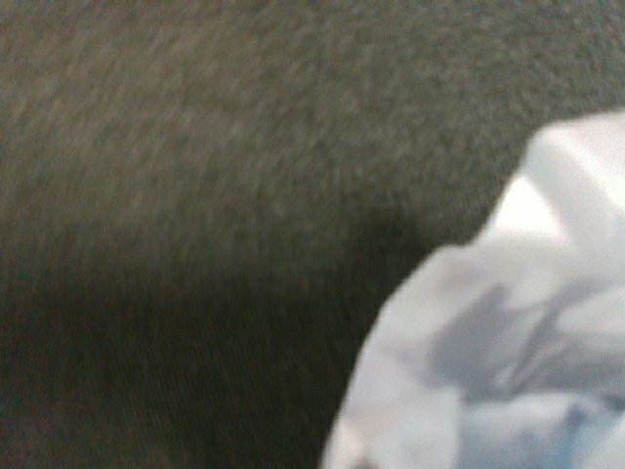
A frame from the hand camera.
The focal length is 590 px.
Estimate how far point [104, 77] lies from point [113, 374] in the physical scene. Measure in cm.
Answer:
3.3 cm
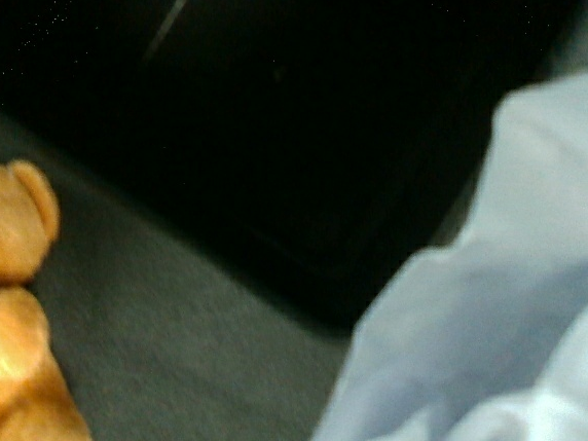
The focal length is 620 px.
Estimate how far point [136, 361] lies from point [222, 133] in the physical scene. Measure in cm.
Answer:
8.7 cm
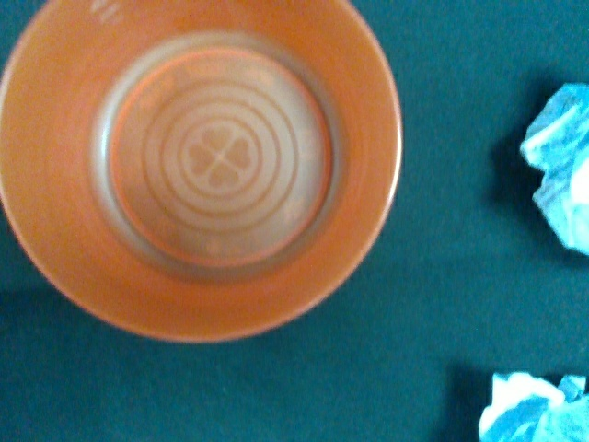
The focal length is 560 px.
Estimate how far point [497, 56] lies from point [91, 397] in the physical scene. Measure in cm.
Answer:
19.8 cm
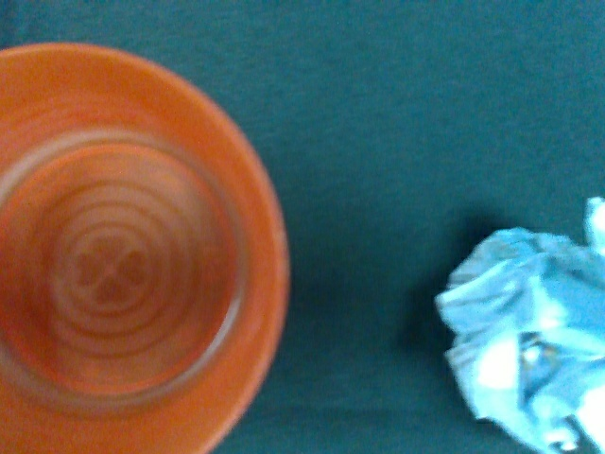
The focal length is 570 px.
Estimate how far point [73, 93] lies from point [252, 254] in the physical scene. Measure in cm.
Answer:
7.1 cm
